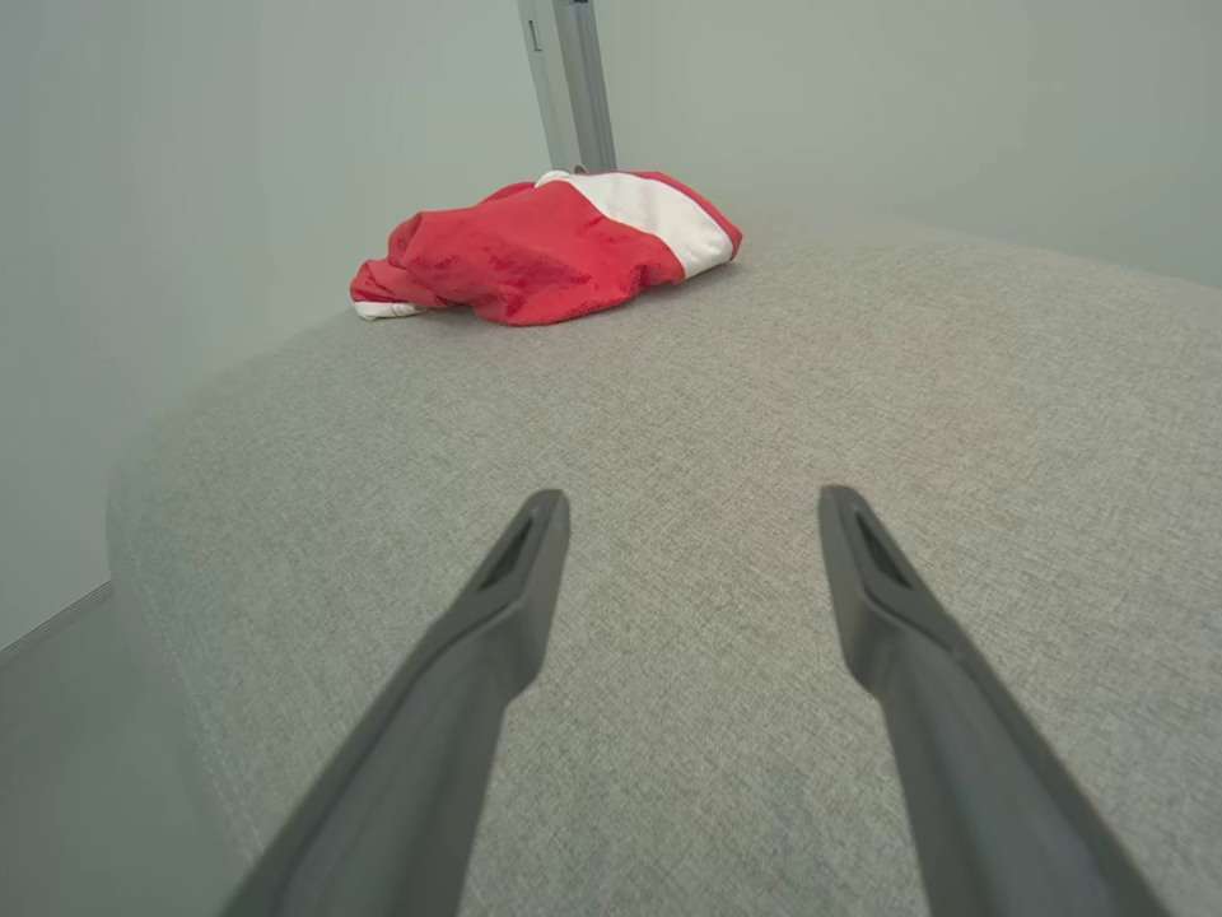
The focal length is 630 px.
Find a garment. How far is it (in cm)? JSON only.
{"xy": [565, 243], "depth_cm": 36.3}
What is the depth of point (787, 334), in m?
0.31
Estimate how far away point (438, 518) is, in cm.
25.2
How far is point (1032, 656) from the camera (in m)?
0.17
